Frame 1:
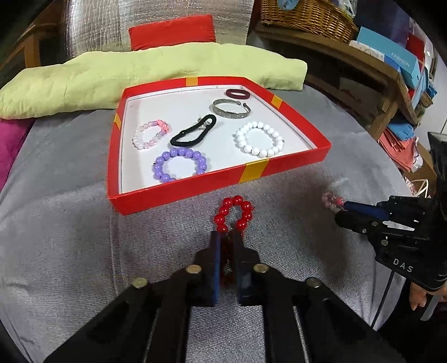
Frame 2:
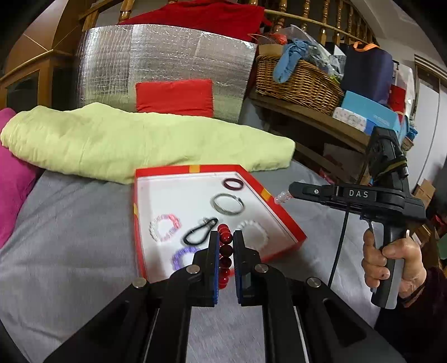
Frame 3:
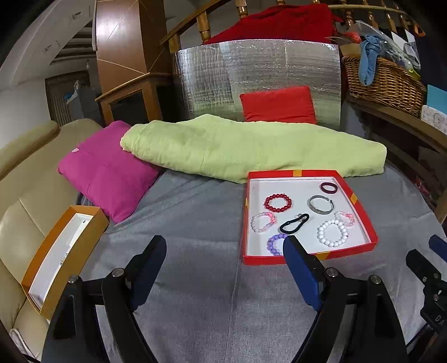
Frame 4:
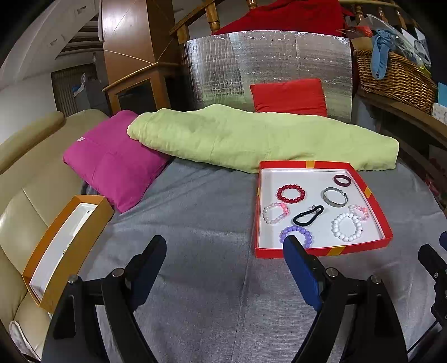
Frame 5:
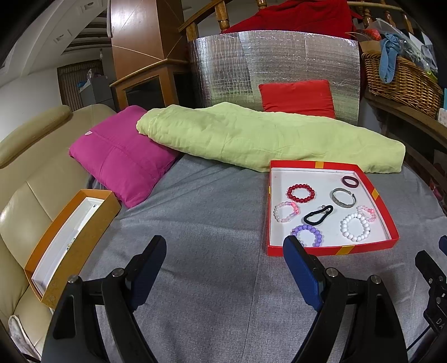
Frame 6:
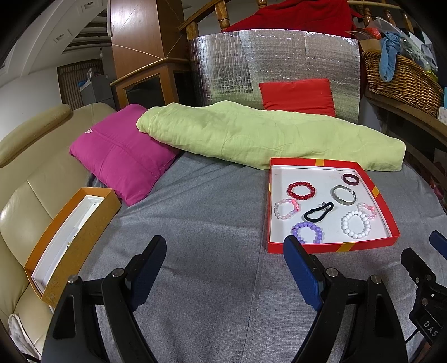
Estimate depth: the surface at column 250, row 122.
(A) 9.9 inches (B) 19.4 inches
B

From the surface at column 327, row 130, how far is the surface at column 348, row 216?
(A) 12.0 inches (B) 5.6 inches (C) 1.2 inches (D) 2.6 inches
A

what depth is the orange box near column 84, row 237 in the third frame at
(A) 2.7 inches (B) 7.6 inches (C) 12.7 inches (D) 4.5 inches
C

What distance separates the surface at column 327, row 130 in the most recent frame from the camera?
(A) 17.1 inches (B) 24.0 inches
A

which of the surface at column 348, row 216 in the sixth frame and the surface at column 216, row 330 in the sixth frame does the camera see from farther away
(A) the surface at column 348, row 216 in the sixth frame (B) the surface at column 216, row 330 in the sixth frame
A

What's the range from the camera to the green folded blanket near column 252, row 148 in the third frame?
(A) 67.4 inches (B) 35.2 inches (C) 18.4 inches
C

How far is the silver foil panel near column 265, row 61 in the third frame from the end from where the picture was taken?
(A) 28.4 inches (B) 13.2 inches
A

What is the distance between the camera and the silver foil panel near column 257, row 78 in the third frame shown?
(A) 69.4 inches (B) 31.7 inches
B

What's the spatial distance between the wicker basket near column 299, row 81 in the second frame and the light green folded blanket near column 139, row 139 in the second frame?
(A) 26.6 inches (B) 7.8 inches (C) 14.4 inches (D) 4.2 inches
A

